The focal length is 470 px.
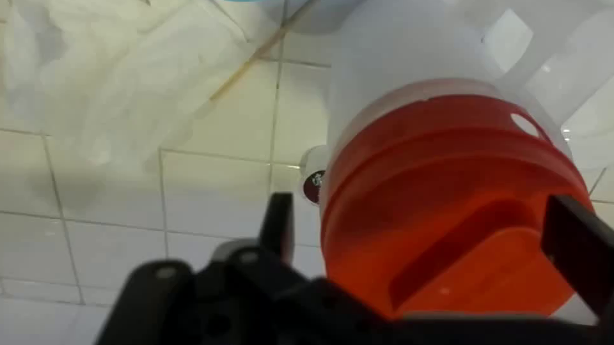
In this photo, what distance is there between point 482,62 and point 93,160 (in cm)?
35.8

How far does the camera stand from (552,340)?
0.088 metres

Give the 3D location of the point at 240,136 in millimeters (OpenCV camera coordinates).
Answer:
(-66, -36, 468)

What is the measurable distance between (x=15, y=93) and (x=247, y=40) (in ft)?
0.626

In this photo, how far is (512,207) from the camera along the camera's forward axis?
0.180m

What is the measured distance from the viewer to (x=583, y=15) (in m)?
0.182

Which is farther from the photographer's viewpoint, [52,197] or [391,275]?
[52,197]

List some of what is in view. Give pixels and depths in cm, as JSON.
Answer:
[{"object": "thin wooden stick", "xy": [284, 29], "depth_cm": 39.5}]

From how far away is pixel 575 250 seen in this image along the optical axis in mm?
137

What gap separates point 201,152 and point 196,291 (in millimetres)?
383

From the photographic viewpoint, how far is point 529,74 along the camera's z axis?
20.0 centimetres

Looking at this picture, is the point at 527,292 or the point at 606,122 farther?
the point at 606,122

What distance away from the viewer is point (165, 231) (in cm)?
55.4

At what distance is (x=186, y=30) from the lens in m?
0.388

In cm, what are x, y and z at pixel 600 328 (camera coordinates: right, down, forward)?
(5.2, 2.8, 8.1)

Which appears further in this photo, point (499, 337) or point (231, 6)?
point (231, 6)

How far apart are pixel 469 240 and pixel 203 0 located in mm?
296

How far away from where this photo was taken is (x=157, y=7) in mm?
385
